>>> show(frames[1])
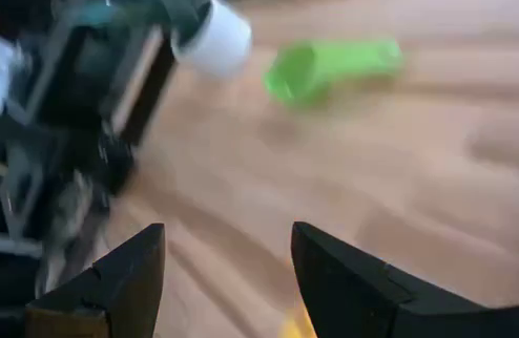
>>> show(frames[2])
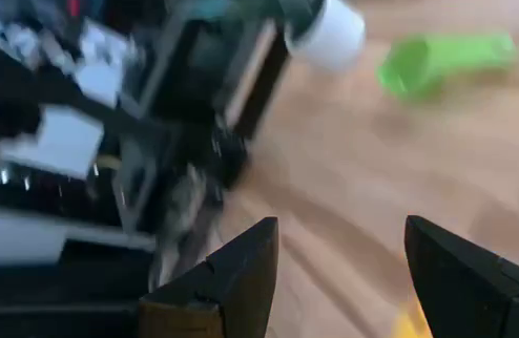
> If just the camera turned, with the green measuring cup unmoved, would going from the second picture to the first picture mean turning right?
Yes.
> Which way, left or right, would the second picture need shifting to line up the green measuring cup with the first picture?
Left.
